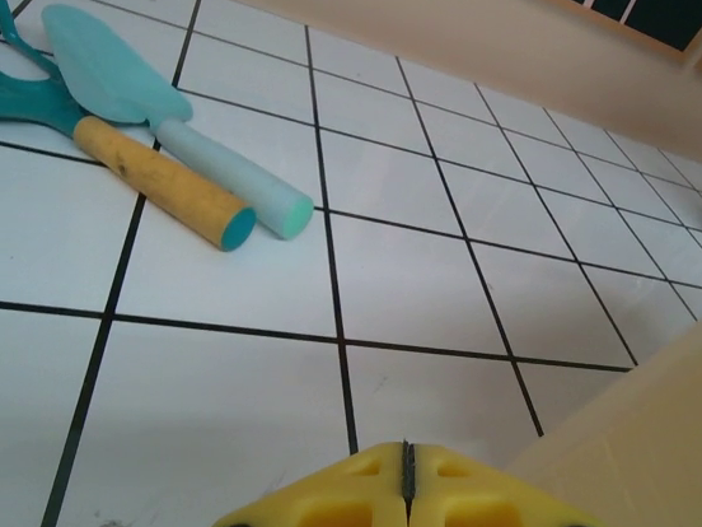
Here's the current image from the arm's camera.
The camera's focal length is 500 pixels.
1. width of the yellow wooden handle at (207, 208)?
Around 2 cm, I'd say.
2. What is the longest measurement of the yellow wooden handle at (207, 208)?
Around 10 cm long.
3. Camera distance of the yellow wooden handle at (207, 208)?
The yellow wooden handle at (207, 208) sits about 24 cm away.
